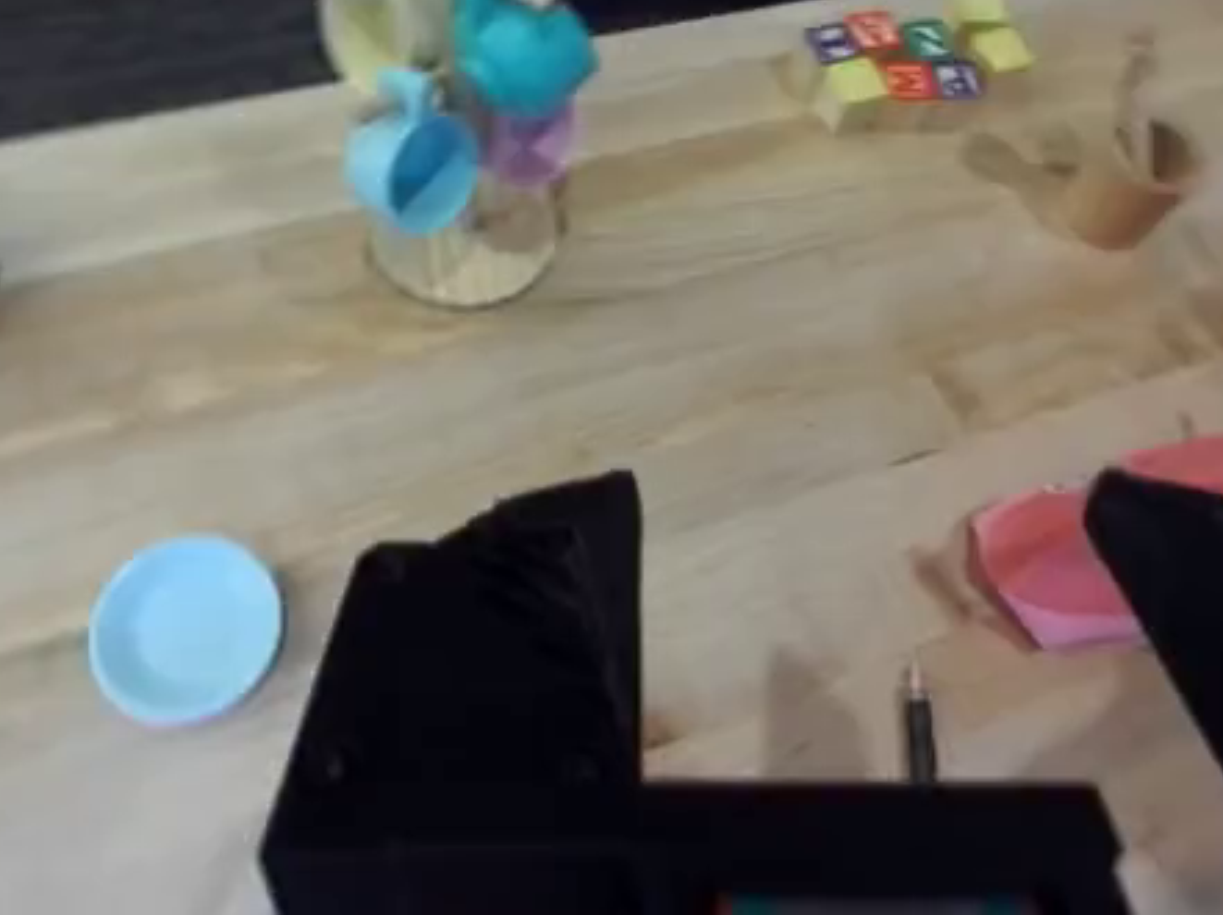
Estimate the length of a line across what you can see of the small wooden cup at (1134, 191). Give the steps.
Actual size ≈ 5.7 cm
Endpoints: (1090, 147), (1161, 218)
Size in the image = sqrt((1161 - 1090)^2 + (218 - 147)^2) = 100 px
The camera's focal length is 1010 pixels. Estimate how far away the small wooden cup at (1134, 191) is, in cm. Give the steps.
Distance from the camera = focal length * actual size / size in the image = 1010 * 5.7 / 100 = 57.6 cm
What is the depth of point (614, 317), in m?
0.550
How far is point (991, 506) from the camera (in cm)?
49.4
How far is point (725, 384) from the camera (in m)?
0.543
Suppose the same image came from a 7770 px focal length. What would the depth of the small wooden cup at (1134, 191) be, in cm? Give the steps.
Distance from the camera = focal length * actual size / size in the image = 7770 * 5.7 / 100 = 442.9 cm
